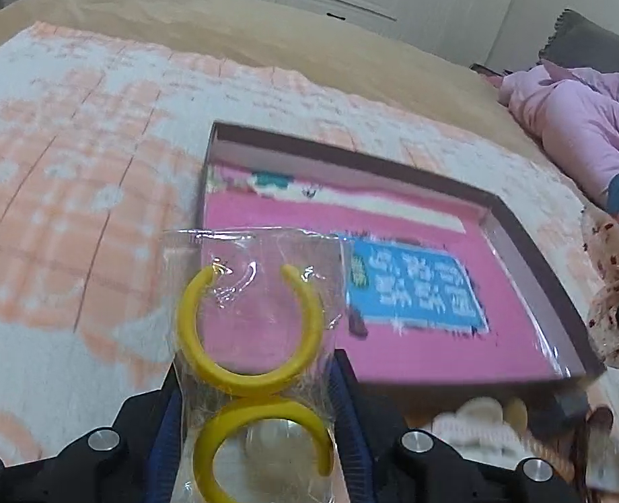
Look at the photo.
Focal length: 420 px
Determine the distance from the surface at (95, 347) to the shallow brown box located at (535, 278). About 0.363 m
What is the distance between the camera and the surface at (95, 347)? About 0.178 m
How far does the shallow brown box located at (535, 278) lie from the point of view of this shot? About 0.350 m
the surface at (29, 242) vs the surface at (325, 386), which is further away The surface at (29, 242)
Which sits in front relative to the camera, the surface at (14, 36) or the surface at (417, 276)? The surface at (417, 276)
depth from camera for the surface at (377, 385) About 0.180 m
